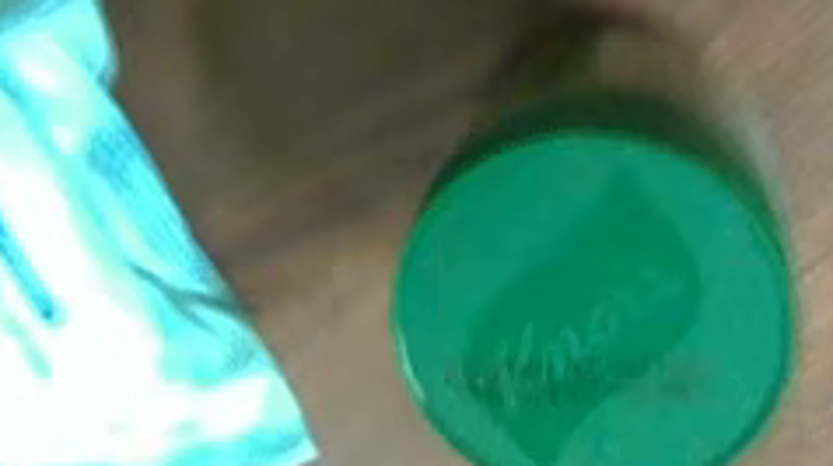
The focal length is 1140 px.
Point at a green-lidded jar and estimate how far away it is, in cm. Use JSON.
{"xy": [600, 292], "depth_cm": 17.9}
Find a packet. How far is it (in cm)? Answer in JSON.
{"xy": [78, 341], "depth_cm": 24.2}
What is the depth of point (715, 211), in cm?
17.3
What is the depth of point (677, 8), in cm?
24.8
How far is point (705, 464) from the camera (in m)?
0.184
